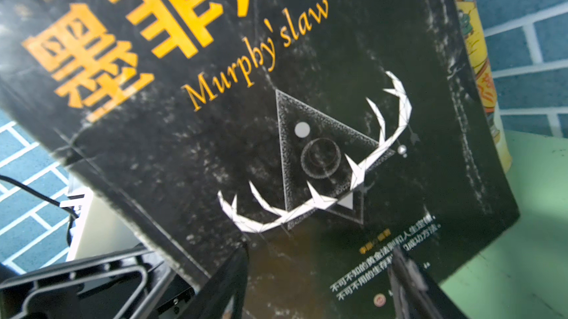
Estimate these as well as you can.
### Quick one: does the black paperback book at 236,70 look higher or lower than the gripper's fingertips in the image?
higher

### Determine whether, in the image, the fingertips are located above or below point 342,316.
above

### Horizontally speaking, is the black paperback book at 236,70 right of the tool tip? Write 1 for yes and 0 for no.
0

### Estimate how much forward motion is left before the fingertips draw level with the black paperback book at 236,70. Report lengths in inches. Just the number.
0.9

